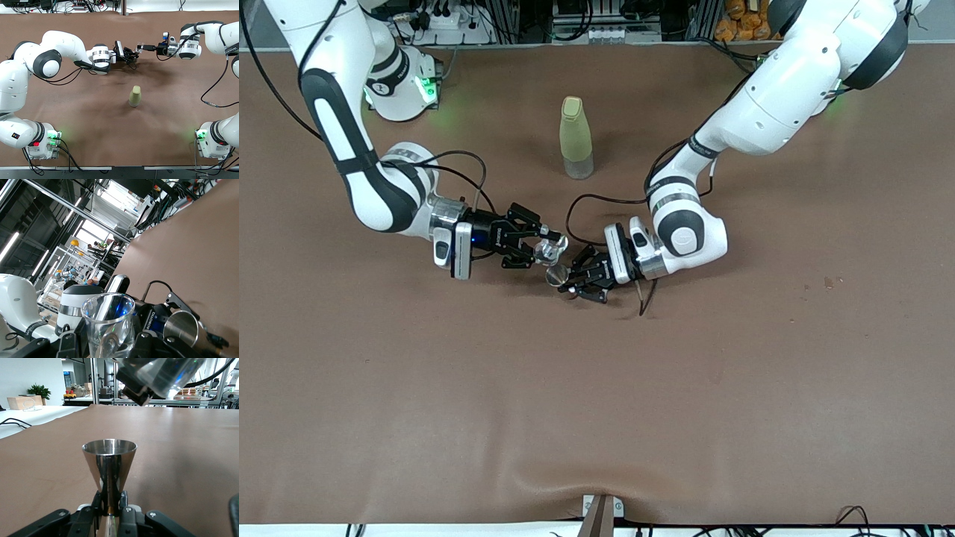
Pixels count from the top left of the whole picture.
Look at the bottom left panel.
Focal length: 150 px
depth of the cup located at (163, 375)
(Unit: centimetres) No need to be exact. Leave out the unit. 17
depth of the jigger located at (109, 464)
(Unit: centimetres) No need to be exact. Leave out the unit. 11
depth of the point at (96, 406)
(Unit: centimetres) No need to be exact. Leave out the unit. 120
